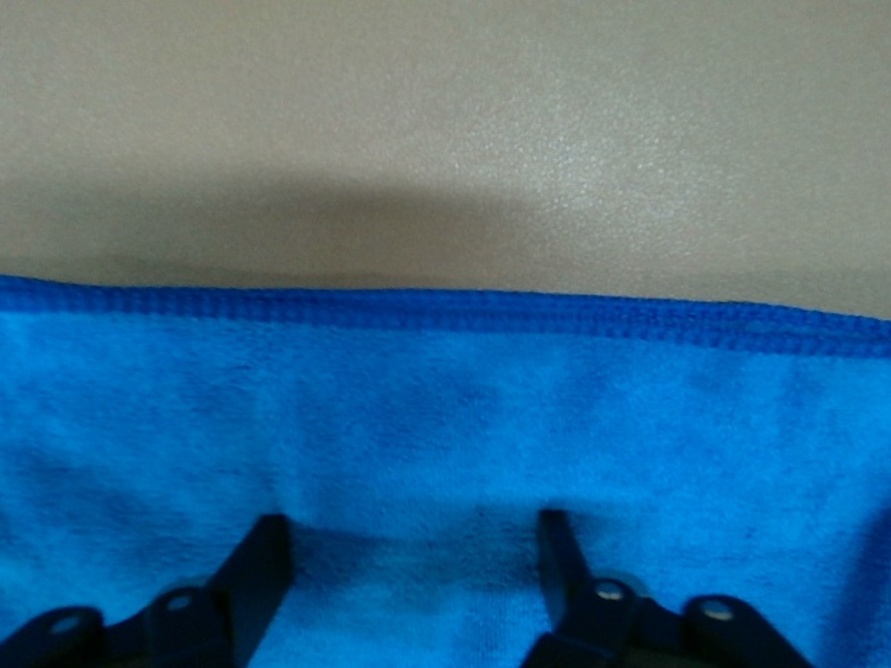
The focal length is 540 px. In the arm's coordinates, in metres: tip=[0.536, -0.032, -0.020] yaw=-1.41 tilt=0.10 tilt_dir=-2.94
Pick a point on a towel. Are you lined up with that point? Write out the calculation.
Towel: pixel (710, 439)
Going straight down, the gripper lands at: (413, 532)
Gap right in the image: about 0.079 m
Gap up in the image: about 0.037 m
Image right, in the arm's axes = (cos(yaw), sin(yaw)) = (cos(-1.41), sin(-1.41)) = (0.160, -0.987)
Image up, in the arm's axes = (-sin(yaw), cos(yaw)) = (0.987, 0.160)
Move = gap right * image right + gap up * image up = 0.079 * (0.160, -0.987) + 0.037 * (0.987, 0.160) = (0.049, -0.072) m
Target = tip + move = (0.536, -0.032) + (0.049, -0.072) = (0.585, -0.104) m
Length of the move = sqrt(0.049^2 + (-0.072)^2) = 0.087 m
Lined up (within 0.02 m)? 0.087 >= 0.02, so no
